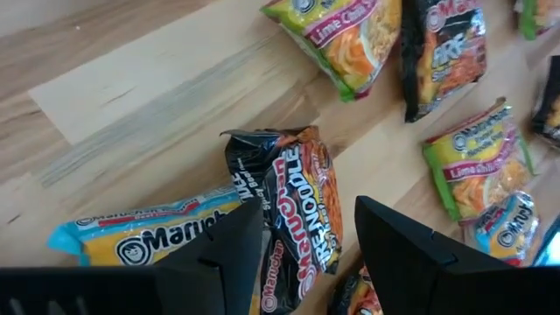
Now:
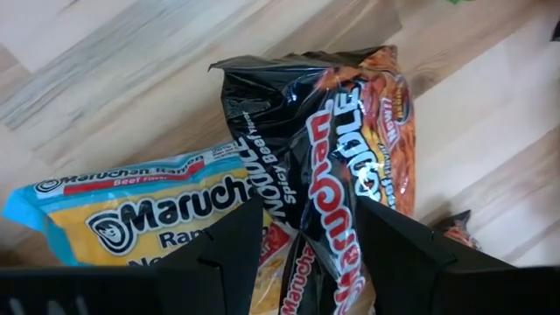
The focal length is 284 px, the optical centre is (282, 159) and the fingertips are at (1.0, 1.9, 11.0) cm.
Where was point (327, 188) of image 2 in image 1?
[287, 204]
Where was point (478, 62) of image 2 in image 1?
[367, 136]
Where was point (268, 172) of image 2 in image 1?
[252, 193]
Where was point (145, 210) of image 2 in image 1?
[160, 234]
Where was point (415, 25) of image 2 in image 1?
[327, 114]
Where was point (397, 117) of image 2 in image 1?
[323, 166]
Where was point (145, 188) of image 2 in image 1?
[159, 220]
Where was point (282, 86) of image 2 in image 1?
[259, 143]
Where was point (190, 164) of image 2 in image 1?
[187, 205]
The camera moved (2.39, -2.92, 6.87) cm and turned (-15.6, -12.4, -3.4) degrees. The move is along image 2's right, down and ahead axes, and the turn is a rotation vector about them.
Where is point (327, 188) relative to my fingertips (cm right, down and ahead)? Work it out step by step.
Match in image 1: (287, 204)
Lens distortion: small
Without the rotation = (287, 204) rotated by (15.6, 12.4, 3.4) degrees = (349, 128)
Parallax in y = 128 - 188 = -60 px
Pixels from centre = 128 - 159 = -31 px
Depth = (focal length * move down - pixels from centre * move ahead) / parallax = (284 * (-2.92) - (-31) * 6.87) / (-60) = (-829.28 - (-212.97)) / (-60) = -616.31 / (-60) = 10.3 cm
Right of the camera = (x - centre x) * depth / focal length = (327 - 282) * 10.3 / 284 = 1.6 cm
Down from the camera = (y - centre y) * depth / focal length = (188 - 159) * 10.3 / 284 = 1.1 cm
From the fingertips = (right, down, depth) - fingertips = (1.6, 1.1, 10.3) - (1.0, 1.9, 11.0) = (0.6, -0.8, -0.7) cm
Is that point where the fingertips would close? maybe
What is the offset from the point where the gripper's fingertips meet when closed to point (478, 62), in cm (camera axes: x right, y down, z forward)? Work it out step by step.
Match in image 1: (367, 136)
Lens distortion: small, but the parallax is too slight for a reliable depth
Estimated depth: about 18.5 cm
Right of the camera: about 12.9 cm
Down from the camera: about -6.4 cm
From the fingertips = (right, down, depth) - fingertips = (12.9, -6.4, 18.5) - (1.0, 1.9, 11.0) = (11.9, -8.3, 7.5) cm
Is that point where the fingertips would close? no
